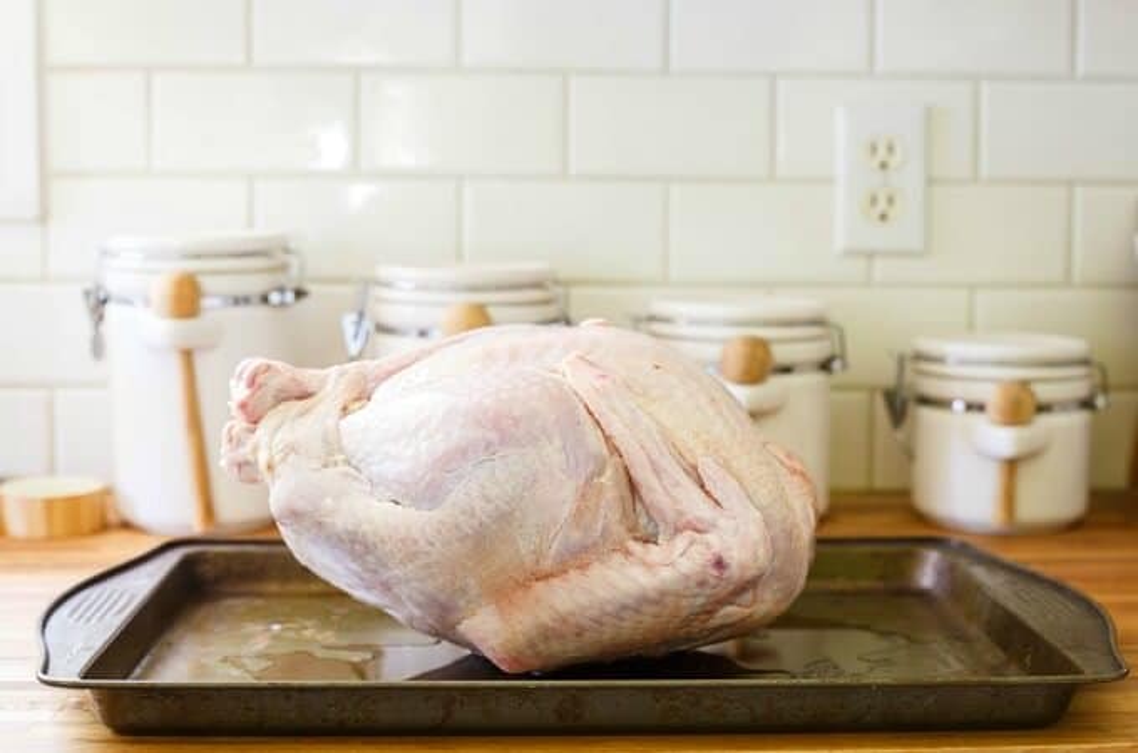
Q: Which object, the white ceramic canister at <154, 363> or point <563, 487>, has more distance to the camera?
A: Looks like the white ceramic canister at <154, 363>.
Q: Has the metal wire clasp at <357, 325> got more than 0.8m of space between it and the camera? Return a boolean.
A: true
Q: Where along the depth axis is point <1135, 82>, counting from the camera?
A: Depth: 1.88m.
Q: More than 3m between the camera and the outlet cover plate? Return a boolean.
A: false
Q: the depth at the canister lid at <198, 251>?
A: I'd estimate 1.70m.
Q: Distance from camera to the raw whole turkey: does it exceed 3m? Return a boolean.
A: false
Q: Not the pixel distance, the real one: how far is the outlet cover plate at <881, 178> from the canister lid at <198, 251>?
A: approx 0.49m
